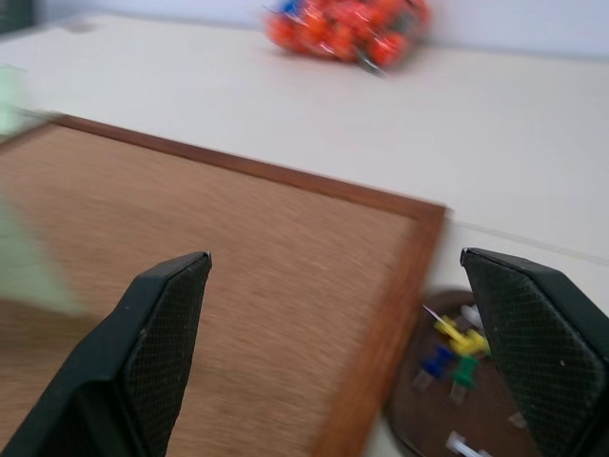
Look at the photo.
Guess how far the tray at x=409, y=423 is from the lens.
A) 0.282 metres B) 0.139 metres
B
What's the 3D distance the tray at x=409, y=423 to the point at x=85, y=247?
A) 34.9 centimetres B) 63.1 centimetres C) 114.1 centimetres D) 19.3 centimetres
D
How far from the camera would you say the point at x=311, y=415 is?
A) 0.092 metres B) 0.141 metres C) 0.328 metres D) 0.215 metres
B
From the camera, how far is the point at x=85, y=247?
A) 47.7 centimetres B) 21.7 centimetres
B
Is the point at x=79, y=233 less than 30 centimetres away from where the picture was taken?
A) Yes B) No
A
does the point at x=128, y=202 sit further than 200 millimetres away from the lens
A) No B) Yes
B
